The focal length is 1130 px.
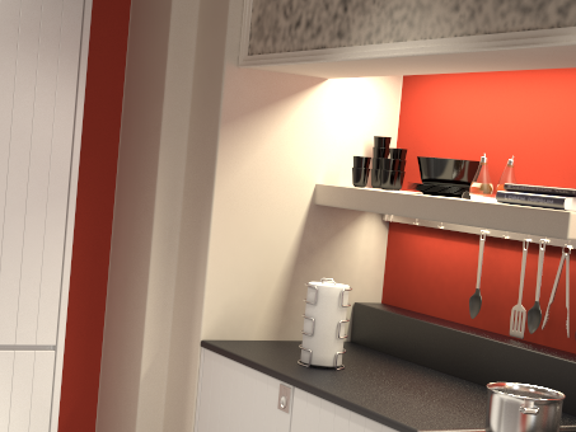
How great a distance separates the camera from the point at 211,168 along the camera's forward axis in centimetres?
435

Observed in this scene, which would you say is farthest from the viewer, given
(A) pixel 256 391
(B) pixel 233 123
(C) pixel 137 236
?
(C) pixel 137 236

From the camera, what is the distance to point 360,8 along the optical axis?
3.67 meters

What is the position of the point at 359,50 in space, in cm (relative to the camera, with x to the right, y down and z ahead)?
(22, -53, 365)

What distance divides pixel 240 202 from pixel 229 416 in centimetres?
83

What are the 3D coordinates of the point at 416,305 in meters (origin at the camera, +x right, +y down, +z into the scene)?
(0.50, 0.36, 4.57)

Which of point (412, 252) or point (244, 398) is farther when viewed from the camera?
point (412, 252)

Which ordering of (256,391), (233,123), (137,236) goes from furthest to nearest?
(137,236)
(233,123)
(256,391)

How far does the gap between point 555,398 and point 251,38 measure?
6.01 ft

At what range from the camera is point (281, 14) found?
13.4 feet

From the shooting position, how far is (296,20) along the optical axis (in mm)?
4003

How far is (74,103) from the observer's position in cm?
397

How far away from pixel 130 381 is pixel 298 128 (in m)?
1.24

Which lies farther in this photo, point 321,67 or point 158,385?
point 158,385

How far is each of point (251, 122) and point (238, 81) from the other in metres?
0.17

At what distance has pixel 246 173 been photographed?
4.39m

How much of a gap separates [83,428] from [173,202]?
1.13 metres

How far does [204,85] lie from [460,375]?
1.47 m

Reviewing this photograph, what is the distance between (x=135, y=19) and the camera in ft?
15.7

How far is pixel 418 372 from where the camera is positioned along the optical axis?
4.11m

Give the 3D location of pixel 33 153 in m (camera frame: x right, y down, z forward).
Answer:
(-0.89, -0.22, 3.90)

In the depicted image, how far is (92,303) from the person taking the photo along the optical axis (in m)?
4.85
